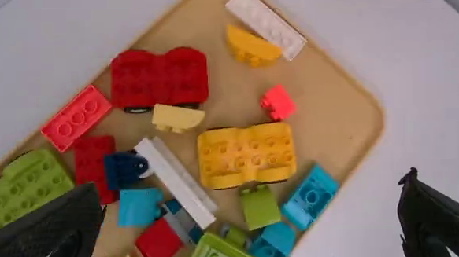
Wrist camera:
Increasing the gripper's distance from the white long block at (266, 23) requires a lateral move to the left.
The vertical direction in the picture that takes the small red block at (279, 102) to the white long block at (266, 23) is up.
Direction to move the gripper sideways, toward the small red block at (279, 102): right.
